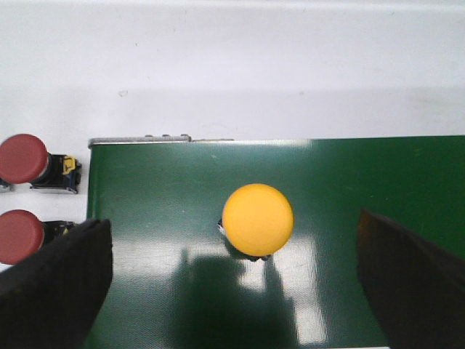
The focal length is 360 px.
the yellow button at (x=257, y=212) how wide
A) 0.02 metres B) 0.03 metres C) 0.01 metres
B
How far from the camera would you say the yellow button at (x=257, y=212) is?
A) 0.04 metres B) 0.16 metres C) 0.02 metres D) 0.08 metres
B
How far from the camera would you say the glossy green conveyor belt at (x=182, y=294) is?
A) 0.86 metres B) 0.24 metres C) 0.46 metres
B
